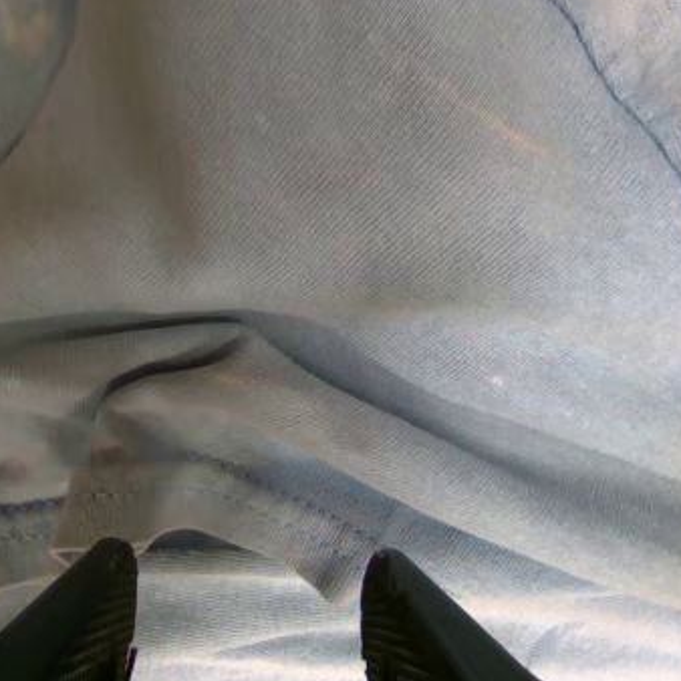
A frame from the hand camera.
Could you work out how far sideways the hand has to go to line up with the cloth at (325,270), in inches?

Right by 0.5 in

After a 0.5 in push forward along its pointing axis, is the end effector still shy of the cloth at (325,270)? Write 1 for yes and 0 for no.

1

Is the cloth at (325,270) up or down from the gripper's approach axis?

Up

